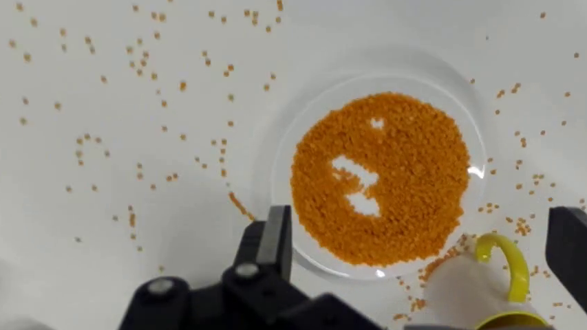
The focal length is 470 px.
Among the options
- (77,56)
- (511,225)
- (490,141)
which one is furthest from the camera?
(511,225)

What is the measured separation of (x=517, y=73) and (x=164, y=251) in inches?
13.49

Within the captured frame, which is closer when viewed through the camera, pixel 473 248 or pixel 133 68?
pixel 133 68

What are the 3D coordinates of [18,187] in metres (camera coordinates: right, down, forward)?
(-0.221, 0.018, 0.397)

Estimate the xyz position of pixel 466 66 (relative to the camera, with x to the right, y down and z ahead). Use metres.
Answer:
(0.146, -0.083, 0.388)

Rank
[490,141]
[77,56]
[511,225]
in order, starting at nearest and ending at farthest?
[77,56] < [490,141] < [511,225]

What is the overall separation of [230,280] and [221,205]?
0.996 feet

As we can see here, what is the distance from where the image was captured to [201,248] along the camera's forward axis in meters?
0.423

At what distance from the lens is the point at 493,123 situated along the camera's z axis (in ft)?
1.327

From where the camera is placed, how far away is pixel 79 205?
405mm

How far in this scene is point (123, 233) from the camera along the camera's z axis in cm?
41.5

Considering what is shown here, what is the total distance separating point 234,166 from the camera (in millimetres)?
403

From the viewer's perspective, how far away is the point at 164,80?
1.241ft

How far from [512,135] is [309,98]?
0.186 metres

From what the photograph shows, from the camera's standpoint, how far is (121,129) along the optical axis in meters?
0.388

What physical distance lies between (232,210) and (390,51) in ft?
0.623

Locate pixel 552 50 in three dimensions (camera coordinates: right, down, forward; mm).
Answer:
(221, -98, 388)

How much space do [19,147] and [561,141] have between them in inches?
18.12

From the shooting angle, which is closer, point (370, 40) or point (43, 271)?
point (370, 40)

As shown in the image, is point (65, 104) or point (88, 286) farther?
point (88, 286)

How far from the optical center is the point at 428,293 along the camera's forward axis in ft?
1.400

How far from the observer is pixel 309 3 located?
1.201 ft

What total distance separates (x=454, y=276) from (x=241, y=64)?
262 mm
